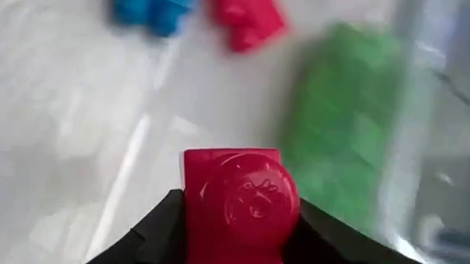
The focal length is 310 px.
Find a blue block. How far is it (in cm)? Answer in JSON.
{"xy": [153, 4], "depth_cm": 25.5}
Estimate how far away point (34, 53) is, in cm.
23.5
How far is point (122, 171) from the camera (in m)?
0.27
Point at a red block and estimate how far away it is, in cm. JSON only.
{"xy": [245, 10], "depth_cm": 29.2}
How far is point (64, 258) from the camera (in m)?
0.24
